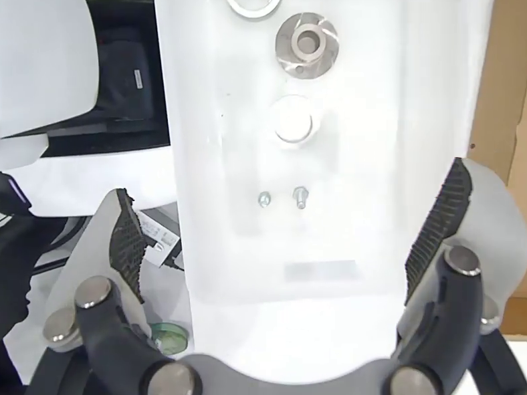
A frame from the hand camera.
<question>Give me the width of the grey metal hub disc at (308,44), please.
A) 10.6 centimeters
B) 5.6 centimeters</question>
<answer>B)</answer>
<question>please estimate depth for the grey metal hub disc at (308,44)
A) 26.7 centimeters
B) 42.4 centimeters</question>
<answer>A)</answer>
